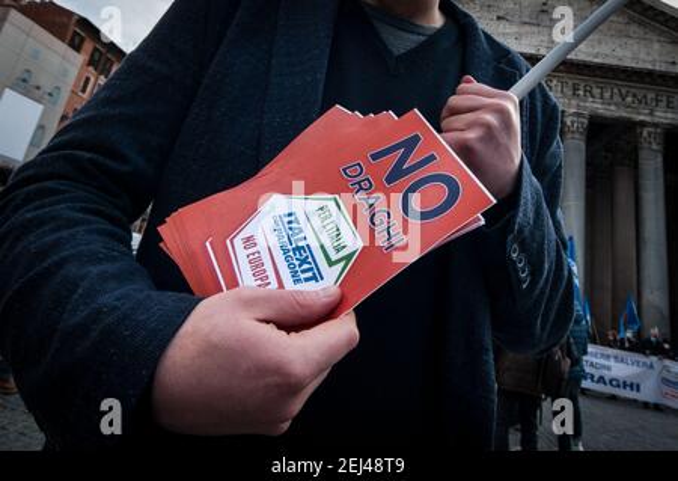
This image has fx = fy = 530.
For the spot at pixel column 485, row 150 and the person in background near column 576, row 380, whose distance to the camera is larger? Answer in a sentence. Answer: Seen from the camera, of the spot at pixel column 485, row 150 and the person in background near column 576, row 380 the further one is the person in background near column 576, row 380.
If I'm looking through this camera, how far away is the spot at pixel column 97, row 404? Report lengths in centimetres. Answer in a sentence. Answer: The spot at pixel column 97, row 404 lies at roughly 72.1 cm from the camera.
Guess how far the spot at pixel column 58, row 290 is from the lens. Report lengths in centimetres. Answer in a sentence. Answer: Measured from the camera, the spot at pixel column 58, row 290 is 76.3 cm away.
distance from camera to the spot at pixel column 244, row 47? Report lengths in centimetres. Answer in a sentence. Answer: The spot at pixel column 244, row 47 appears at a camera distance of 114.5 cm.
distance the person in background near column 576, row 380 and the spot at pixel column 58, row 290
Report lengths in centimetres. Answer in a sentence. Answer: The real-world distance between the person in background near column 576, row 380 and the spot at pixel column 58, row 290 is approximately 526.8 cm.
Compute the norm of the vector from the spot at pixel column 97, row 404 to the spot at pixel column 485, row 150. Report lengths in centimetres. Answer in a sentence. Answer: A straight line from the spot at pixel column 97, row 404 to the spot at pixel column 485, row 150 would be 74.5 cm long.
